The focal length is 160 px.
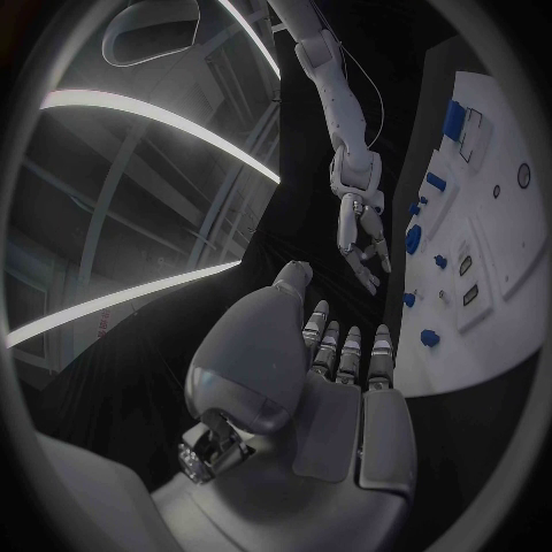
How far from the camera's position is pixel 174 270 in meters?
2.137

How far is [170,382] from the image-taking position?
495 millimetres

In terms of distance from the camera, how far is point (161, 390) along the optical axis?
0.458 meters

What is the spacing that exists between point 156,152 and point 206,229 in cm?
116.3

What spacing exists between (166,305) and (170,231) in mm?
1597

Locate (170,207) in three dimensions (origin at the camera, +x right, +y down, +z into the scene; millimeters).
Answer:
(-1488, -768, 1803)

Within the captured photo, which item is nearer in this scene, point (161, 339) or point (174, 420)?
point (174, 420)

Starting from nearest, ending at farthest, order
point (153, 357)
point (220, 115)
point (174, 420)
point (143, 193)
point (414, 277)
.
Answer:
point (414, 277) → point (174, 420) → point (153, 357) → point (143, 193) → point (220, 115)

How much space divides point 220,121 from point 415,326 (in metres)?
2.964

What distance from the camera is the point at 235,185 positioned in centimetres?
234.2

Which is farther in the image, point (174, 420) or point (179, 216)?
point (179, 216)

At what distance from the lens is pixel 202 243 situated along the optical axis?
2.236 m

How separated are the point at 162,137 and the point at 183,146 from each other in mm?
337

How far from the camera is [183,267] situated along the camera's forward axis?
88.49 inches

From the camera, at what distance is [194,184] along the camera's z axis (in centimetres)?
204.3

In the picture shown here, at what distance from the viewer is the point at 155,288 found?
125.1 centimetres

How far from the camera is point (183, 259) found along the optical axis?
7.268ft

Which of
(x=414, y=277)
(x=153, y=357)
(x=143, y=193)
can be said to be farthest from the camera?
(x=143, y=193)

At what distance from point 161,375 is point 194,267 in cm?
196.8

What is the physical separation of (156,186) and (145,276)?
1036mm

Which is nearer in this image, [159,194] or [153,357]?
[153,357]

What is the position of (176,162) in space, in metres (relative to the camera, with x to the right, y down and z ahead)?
(-1.412, -1.268, 1.698)

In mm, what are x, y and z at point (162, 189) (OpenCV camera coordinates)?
(-1525, -927, 1626)
